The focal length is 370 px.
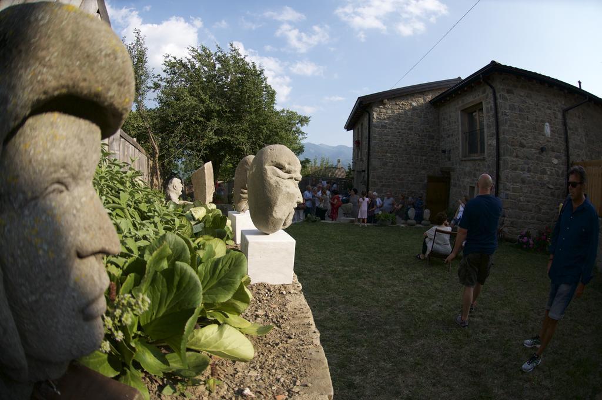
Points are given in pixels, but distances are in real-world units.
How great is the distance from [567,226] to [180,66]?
2070cm

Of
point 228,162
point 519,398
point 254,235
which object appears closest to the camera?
point 519,398

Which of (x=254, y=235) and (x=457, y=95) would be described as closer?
(x=254, y=235)

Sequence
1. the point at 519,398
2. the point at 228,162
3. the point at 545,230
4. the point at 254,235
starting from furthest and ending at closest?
the point at 228,162 > the point at 545,230 > the point at 254,235 > the point at 519,398

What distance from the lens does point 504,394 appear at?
3277 millimetres

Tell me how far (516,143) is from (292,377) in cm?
1135

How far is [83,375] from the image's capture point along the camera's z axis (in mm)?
1131

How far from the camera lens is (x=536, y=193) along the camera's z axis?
441 inches

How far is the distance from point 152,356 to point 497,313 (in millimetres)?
4835

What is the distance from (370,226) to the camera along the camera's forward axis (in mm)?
13039

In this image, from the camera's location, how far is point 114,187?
2666 millimetres

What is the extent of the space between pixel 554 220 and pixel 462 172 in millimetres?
3452

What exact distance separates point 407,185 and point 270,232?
497 inches

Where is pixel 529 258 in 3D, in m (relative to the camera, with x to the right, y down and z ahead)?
(5.54, 1.42, 8.96)

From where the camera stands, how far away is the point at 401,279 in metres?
6.48

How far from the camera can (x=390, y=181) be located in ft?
51.9

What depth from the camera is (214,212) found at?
5215 mm

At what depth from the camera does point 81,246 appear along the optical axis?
0.93 m

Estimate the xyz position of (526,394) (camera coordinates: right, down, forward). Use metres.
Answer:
(2.01, 1.74, 3.30)

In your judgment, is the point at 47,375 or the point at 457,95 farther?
the point at 457,95

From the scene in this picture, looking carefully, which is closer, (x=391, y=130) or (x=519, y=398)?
(x=519, y=398)

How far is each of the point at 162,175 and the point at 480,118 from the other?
13.9 metres

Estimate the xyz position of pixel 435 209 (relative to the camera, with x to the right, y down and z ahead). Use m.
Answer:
(5.70, 0.41, 15.66)
